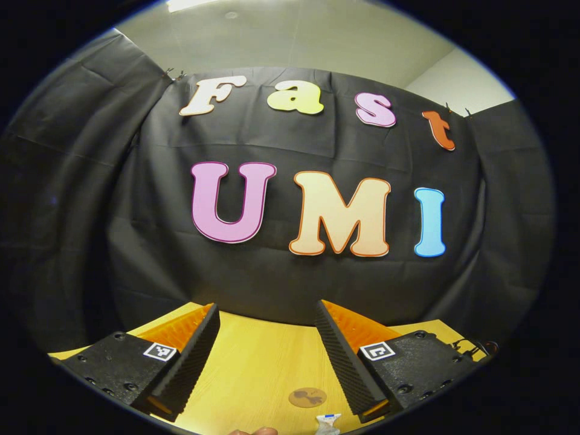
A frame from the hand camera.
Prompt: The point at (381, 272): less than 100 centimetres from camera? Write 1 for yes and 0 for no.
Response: 1

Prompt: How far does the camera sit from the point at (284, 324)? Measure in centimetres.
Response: The depth is 59.6 centimetres.

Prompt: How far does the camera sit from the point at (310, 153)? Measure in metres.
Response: Maybe 0.602 metres.

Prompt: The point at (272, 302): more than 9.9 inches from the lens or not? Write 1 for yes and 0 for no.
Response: 1

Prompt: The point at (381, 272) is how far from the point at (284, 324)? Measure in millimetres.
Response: Best guess: 400 millimetres.

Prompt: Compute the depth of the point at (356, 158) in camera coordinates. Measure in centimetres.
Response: The point at (356, 158) sits about 60.3 centimetres away.

